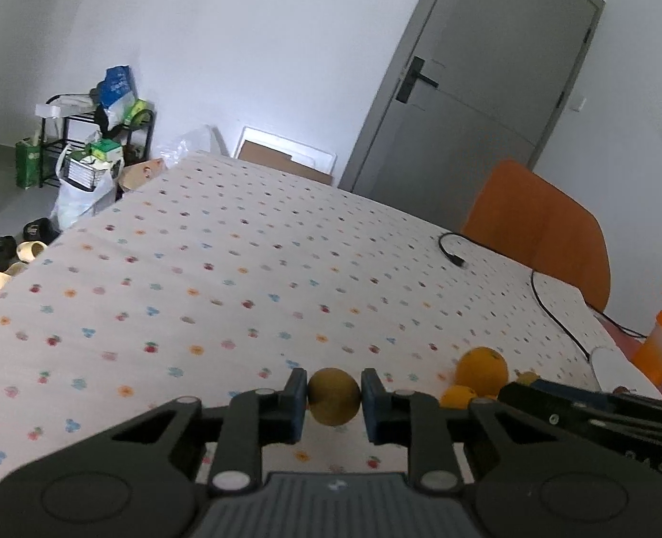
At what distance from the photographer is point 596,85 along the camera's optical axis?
1169mm

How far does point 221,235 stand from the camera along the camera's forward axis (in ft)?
0.955

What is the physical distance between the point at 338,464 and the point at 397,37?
168.4 cm

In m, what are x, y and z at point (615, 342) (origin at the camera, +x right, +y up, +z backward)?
(0.513, -0.122, -0.479)

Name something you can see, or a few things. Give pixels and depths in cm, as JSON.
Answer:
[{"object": "small orange", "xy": [459, 395], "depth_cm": 19.8}, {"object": "round brown fruit", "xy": [333, 395], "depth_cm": 12.9}, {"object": "dotted tablecloth", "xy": [244, 280], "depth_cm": 25.2}, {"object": "plate", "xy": [619, 368], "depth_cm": 30.5}]

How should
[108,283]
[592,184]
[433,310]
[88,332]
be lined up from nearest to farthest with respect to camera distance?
1. [88,332]
2. [108,283]
3. [433,310]
4. [592,184]

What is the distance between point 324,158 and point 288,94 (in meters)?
0.358

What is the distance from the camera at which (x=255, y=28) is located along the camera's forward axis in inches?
52.23

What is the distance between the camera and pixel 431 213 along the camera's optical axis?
176.0cm

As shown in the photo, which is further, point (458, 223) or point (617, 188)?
point (458, 223)

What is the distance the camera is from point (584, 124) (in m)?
1.247

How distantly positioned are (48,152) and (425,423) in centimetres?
219.6

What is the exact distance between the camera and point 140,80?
1417 millimetres

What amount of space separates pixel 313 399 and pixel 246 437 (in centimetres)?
6.0

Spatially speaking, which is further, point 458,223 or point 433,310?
point 458,223

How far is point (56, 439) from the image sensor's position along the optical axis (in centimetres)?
10.6

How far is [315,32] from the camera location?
4.413ft

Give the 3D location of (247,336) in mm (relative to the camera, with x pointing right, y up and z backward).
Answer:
(-50, -40, -206)
